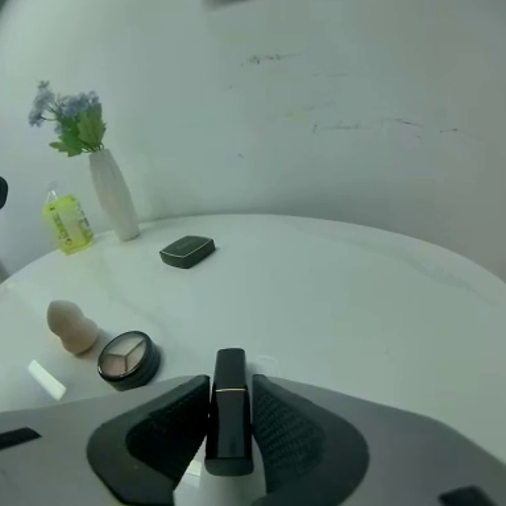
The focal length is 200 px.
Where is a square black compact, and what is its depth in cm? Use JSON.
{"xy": [187, 251], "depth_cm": 27.9}
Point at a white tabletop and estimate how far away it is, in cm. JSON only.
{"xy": [397, 322], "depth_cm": 14.1}
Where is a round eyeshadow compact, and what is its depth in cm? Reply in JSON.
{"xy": [127, 359], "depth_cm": 13.7}
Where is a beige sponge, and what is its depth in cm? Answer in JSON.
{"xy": [74, 327], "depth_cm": 15.7}
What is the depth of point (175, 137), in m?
0.41
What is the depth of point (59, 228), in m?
0.43
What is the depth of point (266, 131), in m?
0.35
